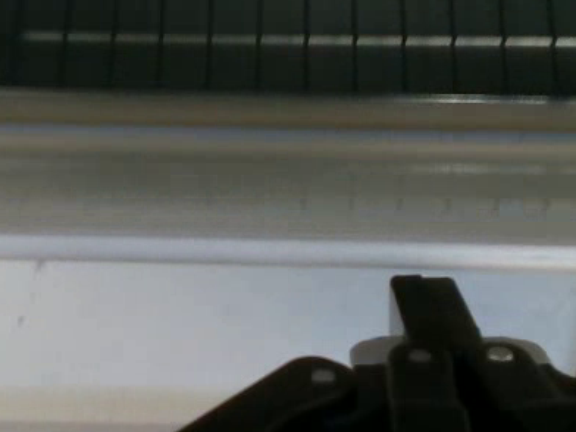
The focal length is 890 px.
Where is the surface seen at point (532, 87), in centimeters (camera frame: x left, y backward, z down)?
(-12.0, -43.9, -6.3)

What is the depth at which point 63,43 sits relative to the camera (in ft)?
1.497

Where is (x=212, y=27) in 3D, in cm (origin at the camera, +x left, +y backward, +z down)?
(4.0, -46.0, -9.9)

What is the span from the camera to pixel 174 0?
465 millimetres

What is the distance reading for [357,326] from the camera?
43.3 cm

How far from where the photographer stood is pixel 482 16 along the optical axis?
45.5 centimetres

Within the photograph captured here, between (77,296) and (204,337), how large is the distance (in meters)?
0.067

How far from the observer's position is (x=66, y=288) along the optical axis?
440mm

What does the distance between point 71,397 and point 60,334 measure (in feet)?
0.102

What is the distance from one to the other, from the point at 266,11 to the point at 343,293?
0.152 meters

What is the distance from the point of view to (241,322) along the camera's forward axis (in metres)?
0.434

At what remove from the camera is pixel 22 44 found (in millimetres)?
454

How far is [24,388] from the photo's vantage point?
42.3 centimetres

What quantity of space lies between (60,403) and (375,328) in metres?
0.153

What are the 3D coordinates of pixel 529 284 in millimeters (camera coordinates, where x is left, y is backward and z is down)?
(-118, -441, 33)

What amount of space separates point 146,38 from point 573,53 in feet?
0.709

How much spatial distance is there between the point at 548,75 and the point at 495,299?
0.113 m

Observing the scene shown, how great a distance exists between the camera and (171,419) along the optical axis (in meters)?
0.418
